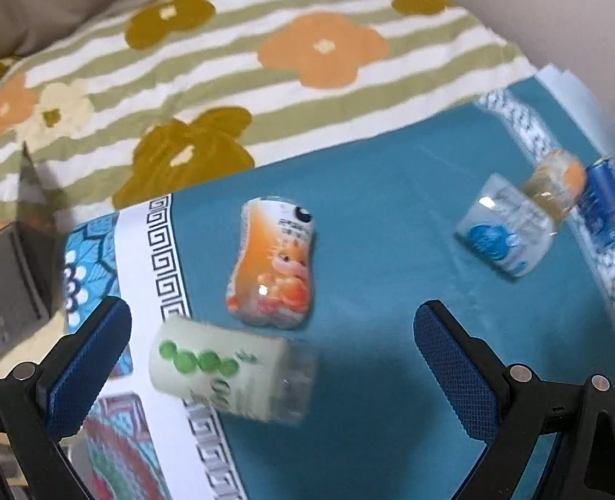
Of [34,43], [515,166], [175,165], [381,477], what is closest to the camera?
[381,477]

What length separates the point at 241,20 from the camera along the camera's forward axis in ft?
2.23

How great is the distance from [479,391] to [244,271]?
0.17 metres

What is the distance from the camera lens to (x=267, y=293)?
0.713 feet

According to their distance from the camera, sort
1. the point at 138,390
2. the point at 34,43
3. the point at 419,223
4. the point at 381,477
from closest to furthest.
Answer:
the point at 381,477 < the point at 138,390 < the point at 419,223 < the point at 34,43

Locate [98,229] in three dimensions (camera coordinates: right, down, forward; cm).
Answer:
(-21.5, -1.6, 30.0)

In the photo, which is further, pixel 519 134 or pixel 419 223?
pixel 519 134

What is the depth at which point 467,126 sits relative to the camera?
0.34 meters

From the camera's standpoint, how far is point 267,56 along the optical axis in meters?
0.63

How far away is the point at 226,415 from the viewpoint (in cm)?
23.7

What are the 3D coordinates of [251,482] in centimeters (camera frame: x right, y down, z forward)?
(-3.7, 18.6, 21.6)

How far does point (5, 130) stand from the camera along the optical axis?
23.37 inches

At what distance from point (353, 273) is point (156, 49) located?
75.0cm

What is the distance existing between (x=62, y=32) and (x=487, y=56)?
4.407ft

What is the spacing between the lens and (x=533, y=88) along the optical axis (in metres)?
0.37

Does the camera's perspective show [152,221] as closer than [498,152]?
Yes

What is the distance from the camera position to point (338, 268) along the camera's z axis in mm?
281

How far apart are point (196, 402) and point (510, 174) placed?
362mm

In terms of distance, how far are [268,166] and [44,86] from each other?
0.81 m

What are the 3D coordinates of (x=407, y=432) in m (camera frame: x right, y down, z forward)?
(0.081, 0.146, 0.230)

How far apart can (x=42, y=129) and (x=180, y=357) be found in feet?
2.51

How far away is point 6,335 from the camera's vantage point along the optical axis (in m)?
0.40

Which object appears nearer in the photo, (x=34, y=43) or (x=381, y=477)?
(x=381, y=477)
